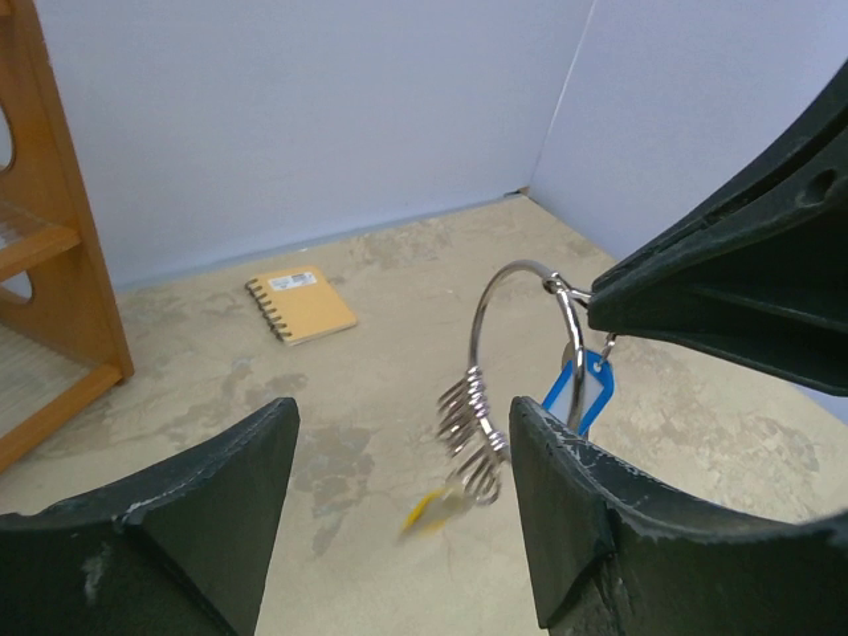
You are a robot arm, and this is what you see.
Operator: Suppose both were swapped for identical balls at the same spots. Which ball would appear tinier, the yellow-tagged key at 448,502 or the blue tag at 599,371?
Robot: the yellow-tagged key
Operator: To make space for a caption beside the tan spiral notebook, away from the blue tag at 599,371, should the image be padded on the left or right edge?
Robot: left
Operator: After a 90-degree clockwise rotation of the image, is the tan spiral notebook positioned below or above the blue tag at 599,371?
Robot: above
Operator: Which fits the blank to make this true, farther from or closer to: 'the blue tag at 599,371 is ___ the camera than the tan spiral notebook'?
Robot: closer to
